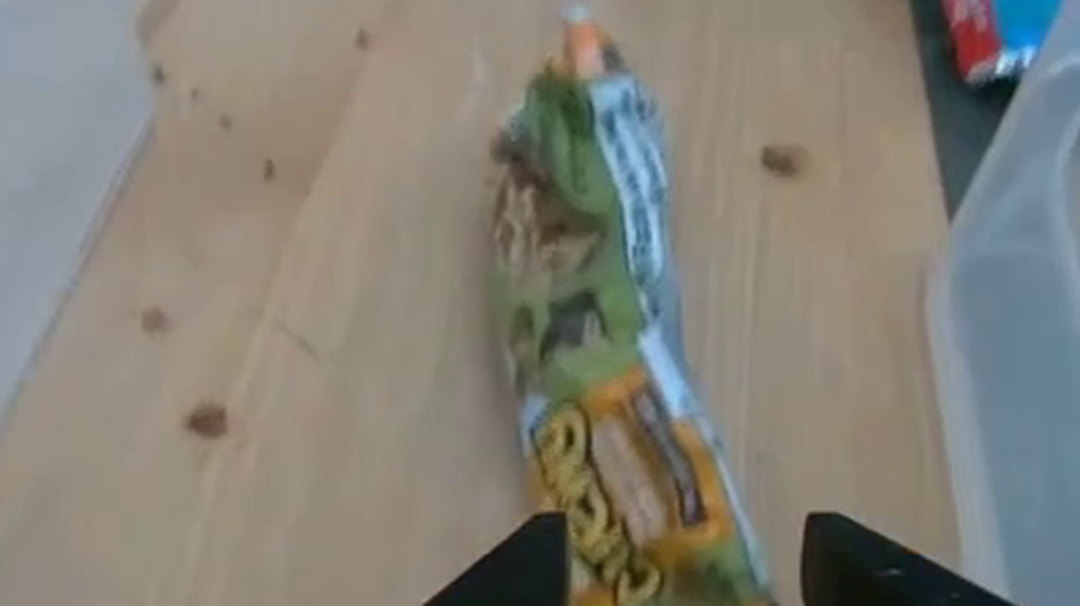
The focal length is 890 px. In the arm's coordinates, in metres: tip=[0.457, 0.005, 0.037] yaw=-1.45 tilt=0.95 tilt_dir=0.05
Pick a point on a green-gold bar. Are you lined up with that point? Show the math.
Green-gold bar: pixel (621, 506)
Spot straight below the gripper: (672, 583)
Error right in the picture ≈ -0.007 m
Error up in the picture ≈ 0.012 m
Picture right, in the arm's axes = (cos(yaw), sin(yaw)) = (cos(-1.45), sin(-1.45)) = (0.121, -0.993)
Picture up, in the arm's axes = (-sin(yaw), cos(yaw)) = (0.993, 0.121)
Move = error right * picture right + error up * picture up = -0.007 * (0.121, -0.993) + 0.012 * (0.993, 0.121) = (0.011, 0.008) m
Target = tip + move = (0.457, 0.005) + (0.011, 0.008) = (0.468, 0.013) m
Distance to move = sqrt(0.011^2 + 0.008^2) = 0.014 m
Lined up (within 0.02 m)? 0.014 < 0.02, so yes
